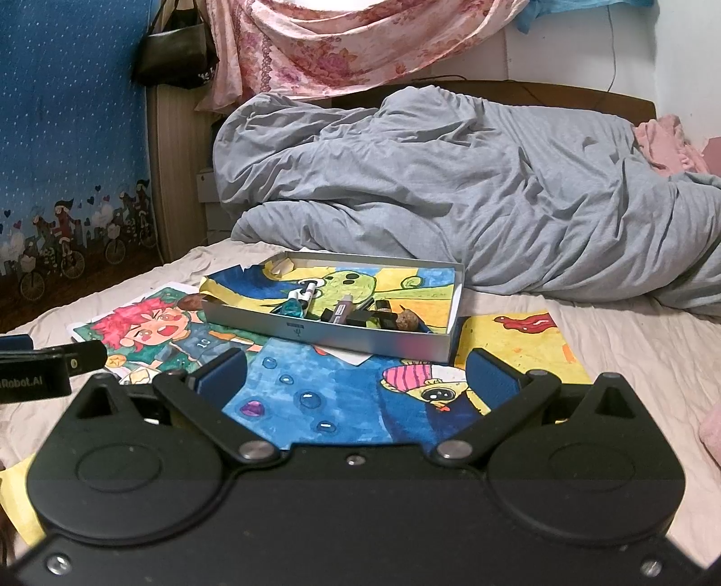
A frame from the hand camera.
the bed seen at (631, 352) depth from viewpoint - 306 mm
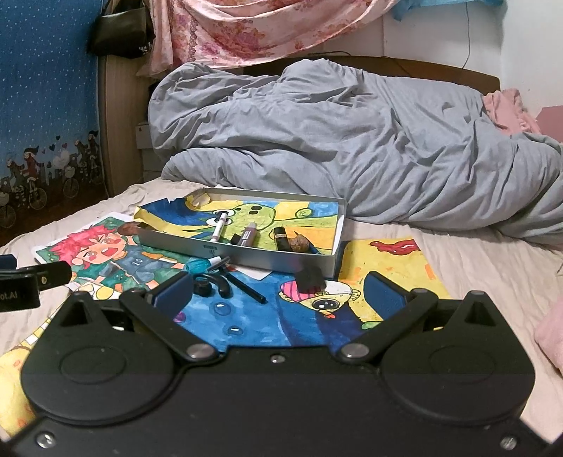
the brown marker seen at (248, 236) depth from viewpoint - 418 mm
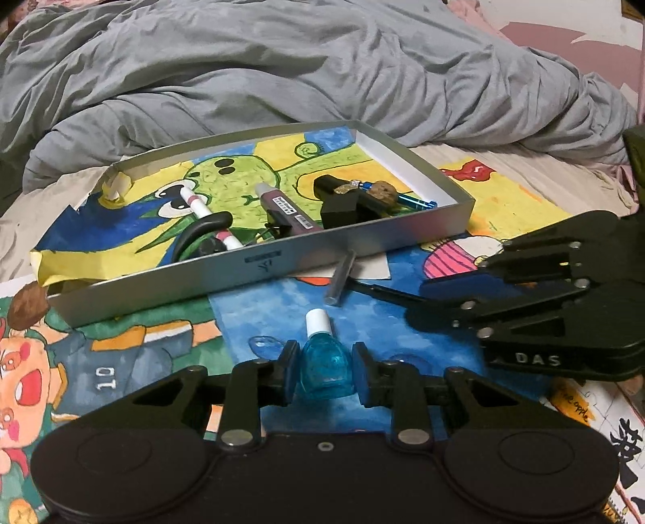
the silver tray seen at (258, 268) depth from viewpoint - 196 mm
